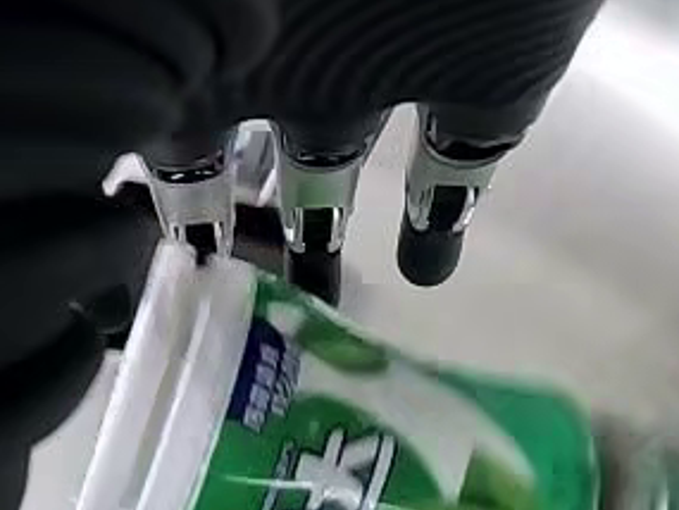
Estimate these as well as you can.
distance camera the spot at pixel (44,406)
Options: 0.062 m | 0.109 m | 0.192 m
0.062 m
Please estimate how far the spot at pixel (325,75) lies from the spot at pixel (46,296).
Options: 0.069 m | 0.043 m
0.043 m
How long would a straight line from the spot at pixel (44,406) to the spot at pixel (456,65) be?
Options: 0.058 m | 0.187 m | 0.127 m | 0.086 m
0.058 m
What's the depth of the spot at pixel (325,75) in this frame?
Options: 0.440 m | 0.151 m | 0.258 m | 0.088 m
0.088 m
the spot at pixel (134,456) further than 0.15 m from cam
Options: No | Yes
No
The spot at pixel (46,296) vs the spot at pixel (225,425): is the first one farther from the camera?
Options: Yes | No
No
